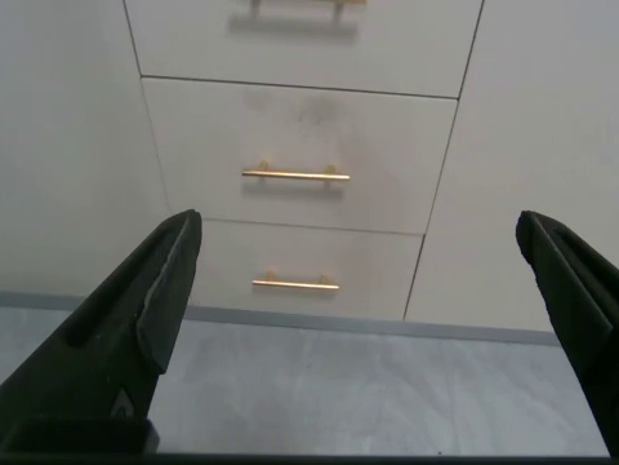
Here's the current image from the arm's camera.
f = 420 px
Taking 30 centimeters as the threshold, is the drawers located at (294, 136) beyond it from the camera? Yes or no?
Answer: Yes
what depth is the spot at pixel (243, 164) at
Report lengths in centimetres.
Answer: 60.4
I want to know how far the spot at pixel (320, 308) is from the camera. Report lengths in centimetres.
Answer: 78.3
In this picture, how far from the camera is the spot at pixel (410, 150)? Report lengths in centimetres.
Answer: 56.0
Check whether the spot at pixel (203, 441) lies at a greater depth than the spot at pixel (506, 206). Yes or no?
Answer: Yes
